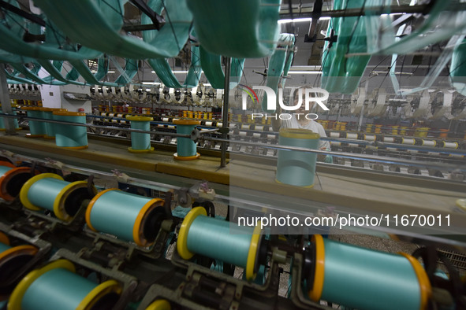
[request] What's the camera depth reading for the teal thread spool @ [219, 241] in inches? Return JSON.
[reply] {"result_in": 12.6}
